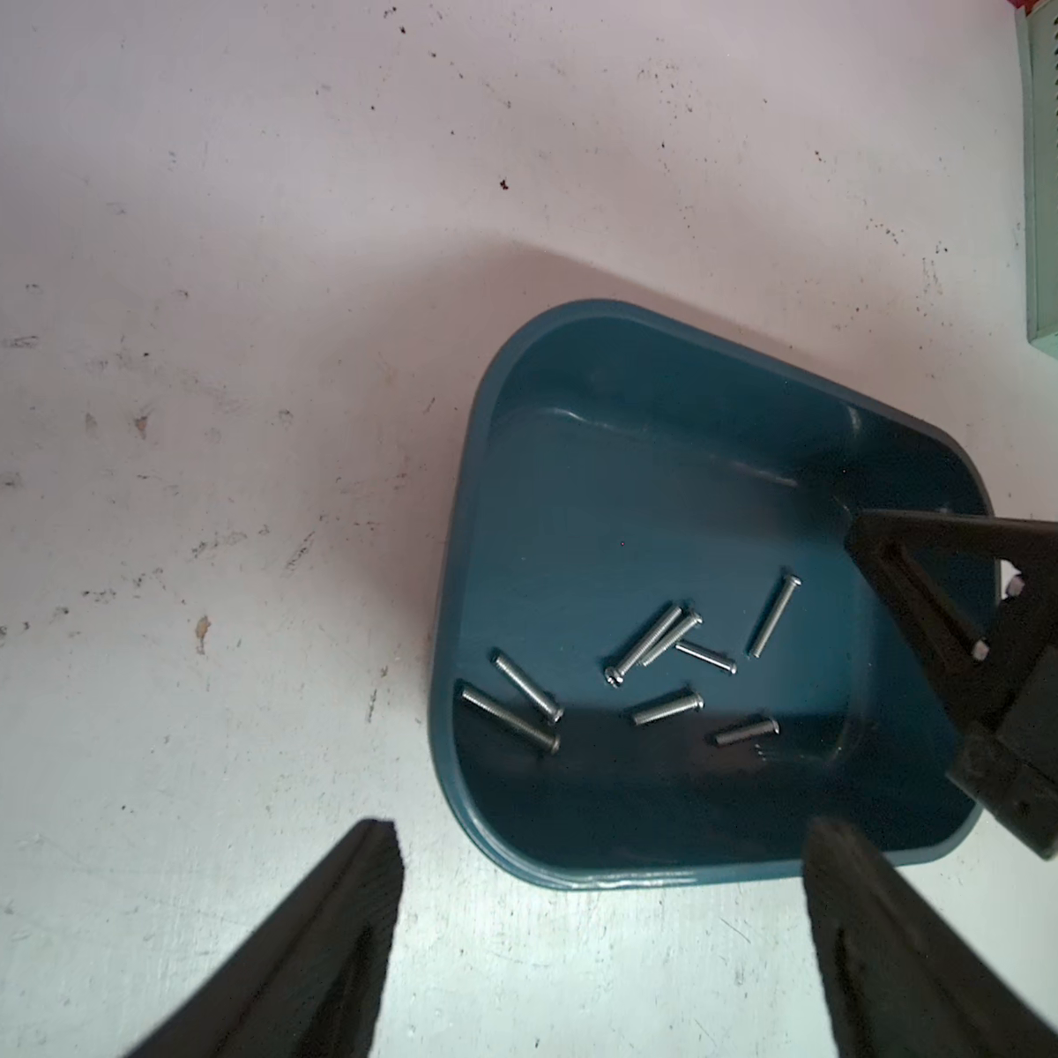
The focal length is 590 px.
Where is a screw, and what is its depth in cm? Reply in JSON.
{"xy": [658, 629], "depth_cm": 25.3}
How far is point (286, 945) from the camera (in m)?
0.068
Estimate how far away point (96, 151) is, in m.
0.185
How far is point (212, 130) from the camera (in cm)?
20.0
